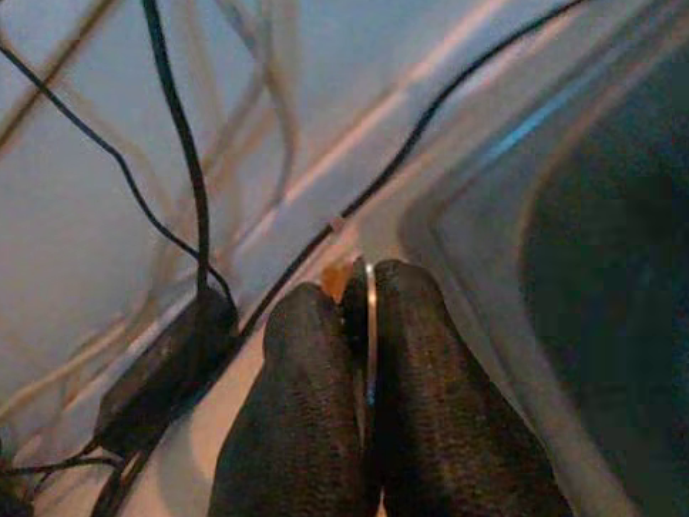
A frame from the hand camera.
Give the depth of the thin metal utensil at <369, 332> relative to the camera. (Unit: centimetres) 8.5 centimetres
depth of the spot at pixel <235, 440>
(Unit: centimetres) 6.8 centimetres
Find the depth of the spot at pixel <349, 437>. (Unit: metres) 0.064 metres
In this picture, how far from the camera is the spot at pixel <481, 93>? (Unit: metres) 0.360 metres
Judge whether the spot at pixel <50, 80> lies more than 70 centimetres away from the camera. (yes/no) no
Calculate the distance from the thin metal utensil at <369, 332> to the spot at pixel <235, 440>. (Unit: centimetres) 2.6 centimetres
